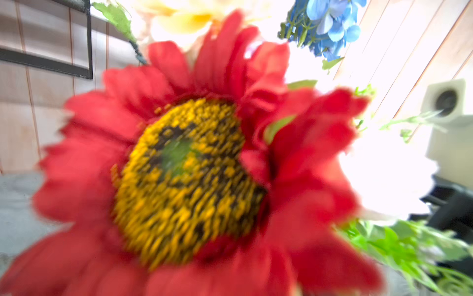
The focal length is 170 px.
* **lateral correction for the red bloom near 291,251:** Right
